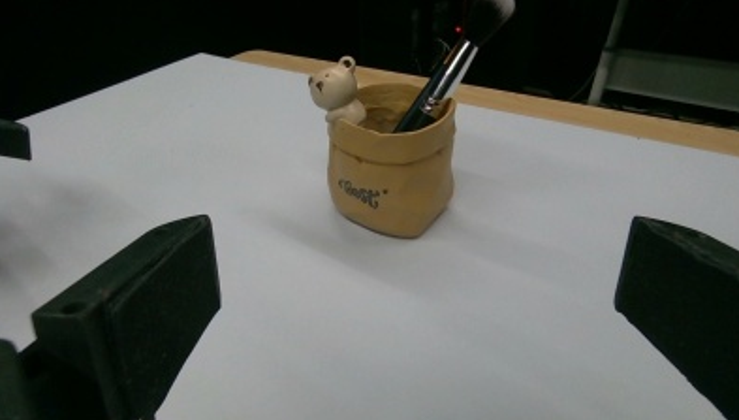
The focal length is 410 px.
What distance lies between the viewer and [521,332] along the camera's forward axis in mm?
203

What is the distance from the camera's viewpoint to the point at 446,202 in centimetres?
27.1

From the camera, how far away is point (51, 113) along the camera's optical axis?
0.485m

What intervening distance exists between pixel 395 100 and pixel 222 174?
0.165 m

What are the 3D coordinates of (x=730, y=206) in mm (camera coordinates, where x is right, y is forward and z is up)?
(239, 263, 2)

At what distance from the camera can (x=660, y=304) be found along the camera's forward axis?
3.12 inches

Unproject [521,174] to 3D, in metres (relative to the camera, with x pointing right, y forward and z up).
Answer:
(0.117, 0.311, 0.027)

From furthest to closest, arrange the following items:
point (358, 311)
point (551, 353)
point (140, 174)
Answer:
point (140, 174) > point (358, 311) > point (551, 353)

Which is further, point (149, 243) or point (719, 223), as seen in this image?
point (719, 223)

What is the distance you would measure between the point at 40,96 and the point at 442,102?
3.691ft

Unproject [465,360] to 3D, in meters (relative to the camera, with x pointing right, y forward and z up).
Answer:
(0.046, 0.193, -0.072)

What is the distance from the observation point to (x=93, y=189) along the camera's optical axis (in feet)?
1.136

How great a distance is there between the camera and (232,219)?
29.8 centimetres

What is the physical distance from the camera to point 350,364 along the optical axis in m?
0.197

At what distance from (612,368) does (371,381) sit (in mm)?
111

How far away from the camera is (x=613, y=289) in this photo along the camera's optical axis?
21.8 centimetres

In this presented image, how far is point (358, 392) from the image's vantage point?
0.185 metres

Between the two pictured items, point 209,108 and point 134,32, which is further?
point 134,32

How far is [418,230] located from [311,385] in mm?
113

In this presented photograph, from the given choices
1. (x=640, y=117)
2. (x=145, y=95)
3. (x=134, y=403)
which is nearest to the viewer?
(x=134, y=403)

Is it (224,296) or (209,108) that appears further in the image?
(209,108)

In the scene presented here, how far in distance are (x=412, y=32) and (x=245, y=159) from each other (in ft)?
4.726

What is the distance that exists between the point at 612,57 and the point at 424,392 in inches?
62.91
